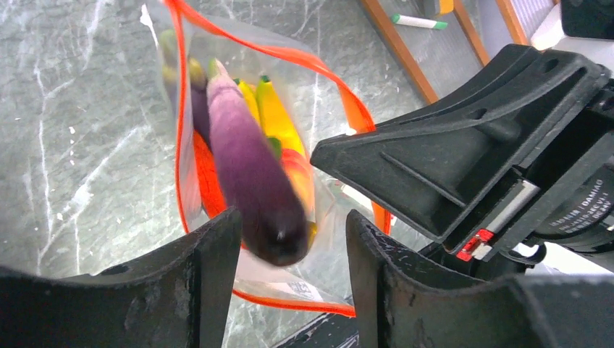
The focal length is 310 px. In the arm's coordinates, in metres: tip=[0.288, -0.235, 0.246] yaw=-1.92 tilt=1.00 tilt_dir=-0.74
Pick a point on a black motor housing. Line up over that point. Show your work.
Black motor housing: at (579, 206)
Going straight down, the gripper lands at: (193, 191)
Error right in the image ≈ 0.116 m
Error up in the image ≈ 0.004 m
Image right, in the arm's axes = (cos(yaw), sin(yaw)) = (cos(-1.92), sin(-1.92)) = (-0.342, -0.940)
Image up, in the arm's axes = (-sin(yaw), cos(yaw)) = (0.940, -0.342)
Move = error right × image right + error up × image up = 0.116 × (-0.342, -0.940) + 0.004 × (0.940, -0.342) = (-0.036, -0.110) m
New position = tip + move = (0.288, -0.235) + (-0.036, -0.110) = (0.252, -0.345) m
Distance to move = √((-0.036)² + (-0.110)²) = 0.116 m
Lined up to begin with (within 0.02 m)? 0.116 ≥ 0.02, so no
